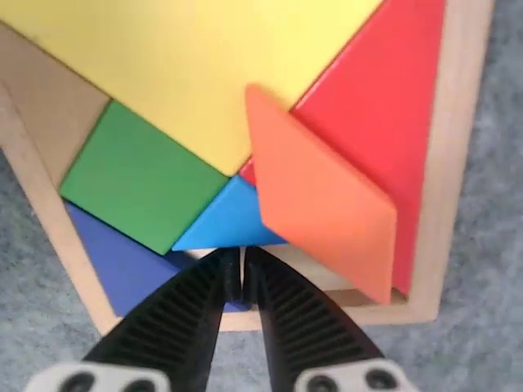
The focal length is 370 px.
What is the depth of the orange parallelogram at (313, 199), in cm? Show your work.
True size ≈ 2.8 cm
Opposite edges: (281, 236), (347, 161)
Size in the image = √((347 - 281)² + (236 - 161)²) = 100 px
Distance from the camera = focal length · true size / size in the image = 370 · 2.8 / 100 = 10.4 cm
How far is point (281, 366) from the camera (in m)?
0.081
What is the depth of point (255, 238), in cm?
11.5
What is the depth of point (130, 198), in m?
0.105
